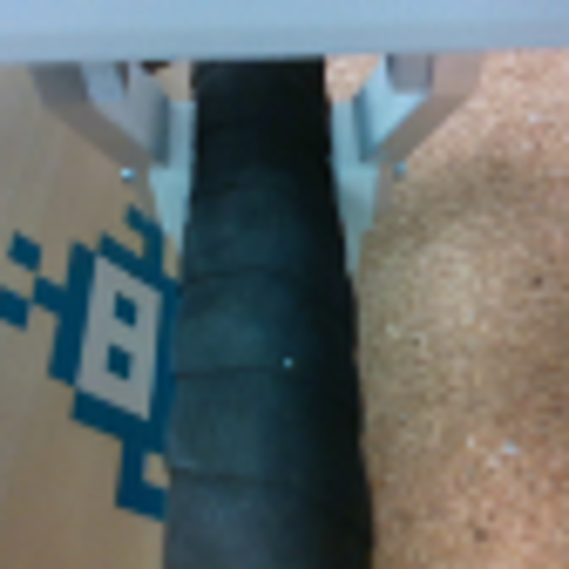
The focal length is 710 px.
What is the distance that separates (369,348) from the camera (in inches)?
11.37

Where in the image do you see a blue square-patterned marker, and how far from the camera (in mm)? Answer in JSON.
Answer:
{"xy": [104, 342], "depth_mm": 196}

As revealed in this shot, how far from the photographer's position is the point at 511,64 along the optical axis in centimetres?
31.3

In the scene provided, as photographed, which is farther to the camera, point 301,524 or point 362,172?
point 362,172

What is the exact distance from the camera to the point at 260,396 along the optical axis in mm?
113

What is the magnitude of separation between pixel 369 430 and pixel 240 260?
6.43 inches

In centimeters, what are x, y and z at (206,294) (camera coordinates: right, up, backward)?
(-1.5, -0.2, -12.5)

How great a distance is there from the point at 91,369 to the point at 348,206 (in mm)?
87

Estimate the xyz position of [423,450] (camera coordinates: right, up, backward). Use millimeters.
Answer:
(47, -59, -254)

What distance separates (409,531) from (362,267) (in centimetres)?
11.4

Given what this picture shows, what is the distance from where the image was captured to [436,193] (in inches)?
12.00

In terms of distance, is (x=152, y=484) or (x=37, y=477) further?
(x=152, y=484)

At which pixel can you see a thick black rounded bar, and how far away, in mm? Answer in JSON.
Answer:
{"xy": [267, 342], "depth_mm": 117}

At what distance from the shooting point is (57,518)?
17.3cm

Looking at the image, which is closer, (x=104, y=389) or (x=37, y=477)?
(x=37, y=477)

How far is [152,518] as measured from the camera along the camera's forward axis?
0.646 feet

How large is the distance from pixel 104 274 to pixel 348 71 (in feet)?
0.73

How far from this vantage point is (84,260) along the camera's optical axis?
0.641 ft

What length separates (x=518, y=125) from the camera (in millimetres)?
296
